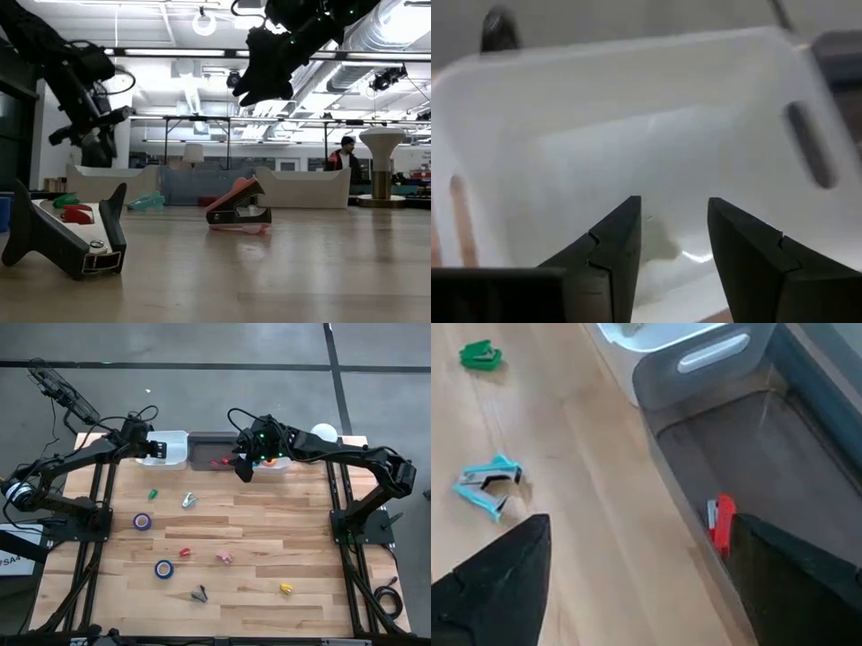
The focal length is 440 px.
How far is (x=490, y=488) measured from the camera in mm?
343

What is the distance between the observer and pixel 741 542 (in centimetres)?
10.2

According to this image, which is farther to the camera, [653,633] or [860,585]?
[653,633]

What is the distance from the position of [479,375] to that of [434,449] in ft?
0.277

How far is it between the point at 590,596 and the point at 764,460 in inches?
6.47

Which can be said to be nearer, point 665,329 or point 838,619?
point 838,619

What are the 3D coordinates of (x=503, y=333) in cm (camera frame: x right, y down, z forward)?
(-14.4, -15.2, 42.1)

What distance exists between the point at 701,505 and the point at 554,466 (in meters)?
0.119

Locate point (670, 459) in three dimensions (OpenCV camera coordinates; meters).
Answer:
(0.018, -0.020, 0.349)

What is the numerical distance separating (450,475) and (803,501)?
275 millimetres

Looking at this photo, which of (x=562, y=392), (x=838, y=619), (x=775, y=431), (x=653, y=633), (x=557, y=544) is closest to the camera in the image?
(x=838, y=619)

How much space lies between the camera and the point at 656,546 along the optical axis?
319 mm

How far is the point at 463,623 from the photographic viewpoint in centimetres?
5.8

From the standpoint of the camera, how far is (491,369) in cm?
39.5

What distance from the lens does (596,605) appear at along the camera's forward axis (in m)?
0.301

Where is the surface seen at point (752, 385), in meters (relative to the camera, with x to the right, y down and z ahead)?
(0.087, -0.084, 0.374)

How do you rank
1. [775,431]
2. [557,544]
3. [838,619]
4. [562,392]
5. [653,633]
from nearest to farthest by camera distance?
[838,619] < [653,633] < [557,544] < [775,431] < [562,392]

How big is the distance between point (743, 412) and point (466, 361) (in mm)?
255

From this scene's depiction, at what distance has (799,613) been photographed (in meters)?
0.079

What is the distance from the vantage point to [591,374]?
15.41 inches

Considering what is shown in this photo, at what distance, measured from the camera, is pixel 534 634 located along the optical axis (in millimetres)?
89

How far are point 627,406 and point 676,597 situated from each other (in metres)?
0.164
